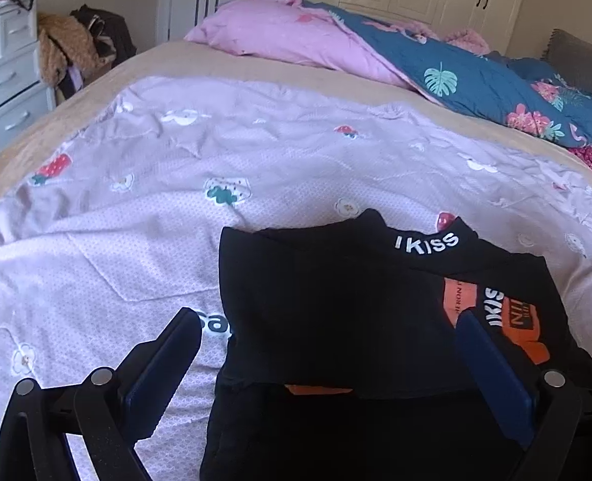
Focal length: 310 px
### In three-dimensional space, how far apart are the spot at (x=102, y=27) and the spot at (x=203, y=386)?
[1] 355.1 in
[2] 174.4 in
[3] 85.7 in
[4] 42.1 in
[3] 85.7 in

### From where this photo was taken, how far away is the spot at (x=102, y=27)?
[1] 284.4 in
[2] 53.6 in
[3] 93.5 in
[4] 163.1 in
[2] 53.6 in

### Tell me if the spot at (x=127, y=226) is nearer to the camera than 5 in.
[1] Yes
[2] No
[2] No

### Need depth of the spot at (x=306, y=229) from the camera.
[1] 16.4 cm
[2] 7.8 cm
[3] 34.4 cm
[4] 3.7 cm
[3] 34.4 cm

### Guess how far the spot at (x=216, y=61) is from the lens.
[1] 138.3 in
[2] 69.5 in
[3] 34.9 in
[3] 34.9 in

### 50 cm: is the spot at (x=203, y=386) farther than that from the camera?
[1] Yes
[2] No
[2] No

